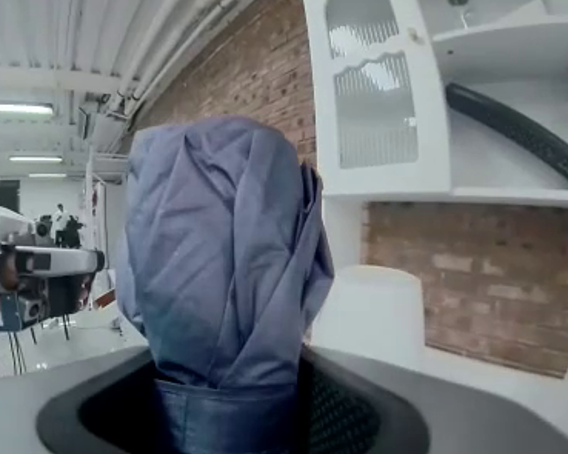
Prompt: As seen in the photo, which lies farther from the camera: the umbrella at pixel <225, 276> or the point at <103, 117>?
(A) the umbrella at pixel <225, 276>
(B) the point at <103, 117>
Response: (B) the point at <103, 117>

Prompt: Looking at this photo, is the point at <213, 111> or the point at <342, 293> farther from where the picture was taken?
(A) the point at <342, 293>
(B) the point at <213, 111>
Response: (B) the point at <213, 111>

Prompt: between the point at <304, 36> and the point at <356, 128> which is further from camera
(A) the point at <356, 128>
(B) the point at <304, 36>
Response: (B) the point at <304, 36>

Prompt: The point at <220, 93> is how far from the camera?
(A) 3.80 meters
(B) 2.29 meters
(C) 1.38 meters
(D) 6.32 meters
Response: (C) 1.38 meters

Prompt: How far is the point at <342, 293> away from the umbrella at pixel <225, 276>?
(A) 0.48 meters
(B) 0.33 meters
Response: (B) 0.33 meters

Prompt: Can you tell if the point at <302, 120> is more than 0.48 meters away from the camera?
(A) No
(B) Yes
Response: (B) Yes

